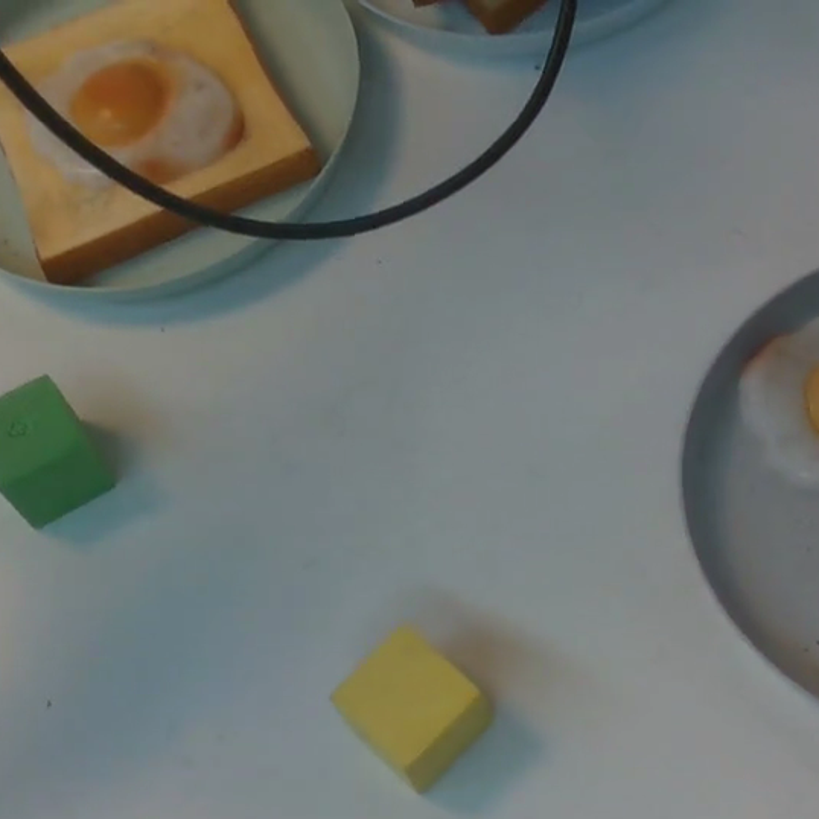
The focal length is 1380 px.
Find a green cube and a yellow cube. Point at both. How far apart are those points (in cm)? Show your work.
Green cube: pixel (46, 466), depth ≈ 48.7 cm
Yellow cube: pixel (411, 705), depth ≈ 42.7 cm
Offset in the image plane ≈ 15.0 cm
Depth offset = 48.7 − 42.7 = 6.0 cm
Straight-line distance = √(offset in the image plane² + depth offset²) = √(15.0² + 6.0²) = 16.2 cm
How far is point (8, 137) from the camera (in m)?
0.552
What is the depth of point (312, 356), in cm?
52.7
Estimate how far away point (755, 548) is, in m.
0.462
